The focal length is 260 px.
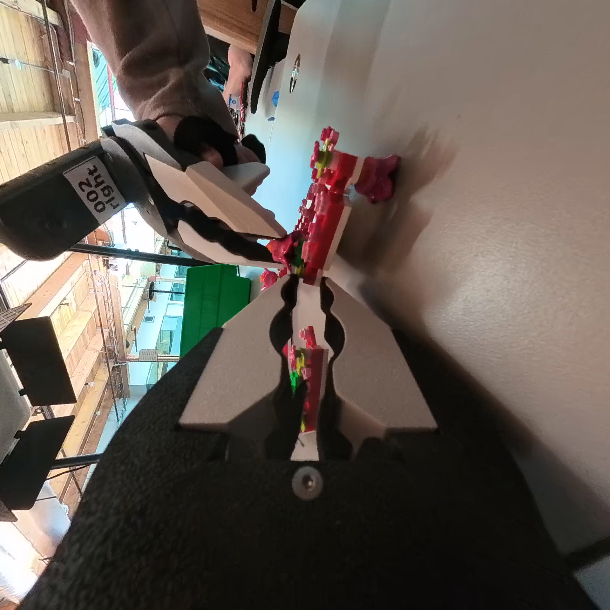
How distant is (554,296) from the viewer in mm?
61

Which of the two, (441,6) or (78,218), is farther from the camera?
(78,218)

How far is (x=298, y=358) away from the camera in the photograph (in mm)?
144

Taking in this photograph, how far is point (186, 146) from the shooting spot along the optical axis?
6.17 inches

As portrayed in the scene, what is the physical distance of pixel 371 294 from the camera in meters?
0.128

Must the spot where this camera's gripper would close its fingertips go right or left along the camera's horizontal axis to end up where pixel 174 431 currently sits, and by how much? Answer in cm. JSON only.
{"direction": "left", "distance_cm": 3.2}

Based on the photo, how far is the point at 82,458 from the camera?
521 mm

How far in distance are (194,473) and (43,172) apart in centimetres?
21.7

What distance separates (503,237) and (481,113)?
4.3cm

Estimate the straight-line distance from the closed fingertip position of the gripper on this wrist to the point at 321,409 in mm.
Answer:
79

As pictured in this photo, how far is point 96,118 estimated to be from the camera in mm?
4490

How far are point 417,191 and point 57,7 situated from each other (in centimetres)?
672.8

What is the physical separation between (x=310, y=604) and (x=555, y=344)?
7.1cm

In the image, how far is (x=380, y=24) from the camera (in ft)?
0.457

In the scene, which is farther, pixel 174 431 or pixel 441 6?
pixel 441 6

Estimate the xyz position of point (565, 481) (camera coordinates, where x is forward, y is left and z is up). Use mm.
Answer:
(57, -58, -39)

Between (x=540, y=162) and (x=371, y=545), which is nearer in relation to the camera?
(x=371, y=545)

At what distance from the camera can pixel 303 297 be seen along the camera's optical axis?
0.698 feet

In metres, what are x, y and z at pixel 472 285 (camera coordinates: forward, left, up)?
(0.080, -0.052, 0.006)

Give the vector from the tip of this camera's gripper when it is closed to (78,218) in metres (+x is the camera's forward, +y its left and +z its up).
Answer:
(0.031, 0.162, 0.047)

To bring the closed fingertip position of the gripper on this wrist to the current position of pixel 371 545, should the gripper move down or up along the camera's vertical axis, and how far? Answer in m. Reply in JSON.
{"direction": "down", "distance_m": 0.055}

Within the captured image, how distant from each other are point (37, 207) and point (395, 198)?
21.3 cm

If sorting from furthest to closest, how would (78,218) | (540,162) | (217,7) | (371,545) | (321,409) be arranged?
1. (217,7)
2. (78,218)
3. (321,409)
4. (540,162)
5. (371,545)

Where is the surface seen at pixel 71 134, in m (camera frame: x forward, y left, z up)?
(4.436, 4.045, 2.955)

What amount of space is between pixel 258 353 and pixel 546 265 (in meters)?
0.082

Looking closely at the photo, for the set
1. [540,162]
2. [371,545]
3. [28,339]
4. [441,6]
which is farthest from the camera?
[28,339]

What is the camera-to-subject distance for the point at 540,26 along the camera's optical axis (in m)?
0.068
